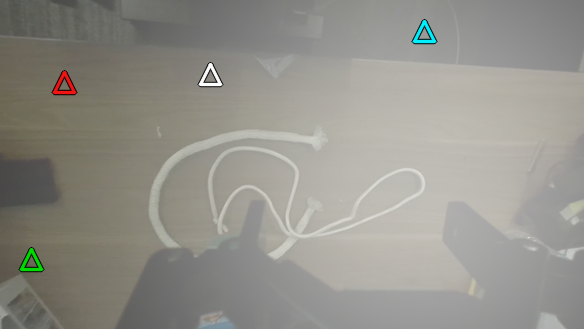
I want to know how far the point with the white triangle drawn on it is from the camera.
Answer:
About 48.5 cm from the camera.
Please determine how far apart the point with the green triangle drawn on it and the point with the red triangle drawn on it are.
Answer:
About 27.8 cm.
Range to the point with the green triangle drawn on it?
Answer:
Approximately 51.6 cm.
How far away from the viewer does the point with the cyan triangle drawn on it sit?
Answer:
Close to 137.6 cm.
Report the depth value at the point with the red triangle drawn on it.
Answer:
About 46.6 cm.
